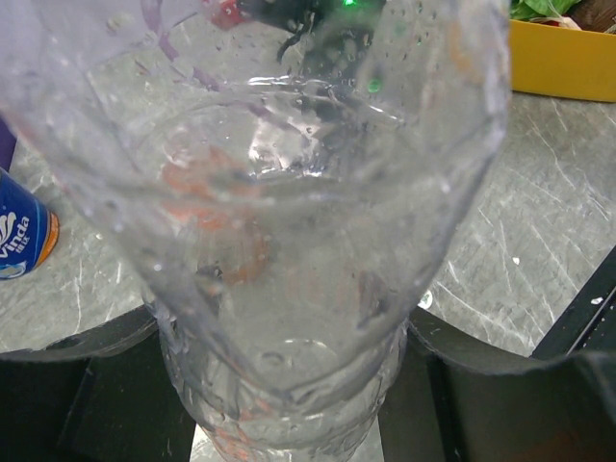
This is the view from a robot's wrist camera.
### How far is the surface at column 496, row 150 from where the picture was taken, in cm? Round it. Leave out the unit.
52

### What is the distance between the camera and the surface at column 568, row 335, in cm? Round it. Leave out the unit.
42

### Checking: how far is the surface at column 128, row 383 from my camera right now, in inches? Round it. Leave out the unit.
3

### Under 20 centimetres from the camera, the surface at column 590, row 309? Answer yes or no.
no

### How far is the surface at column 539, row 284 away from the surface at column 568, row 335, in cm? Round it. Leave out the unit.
6

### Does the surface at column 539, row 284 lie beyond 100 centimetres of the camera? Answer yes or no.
no

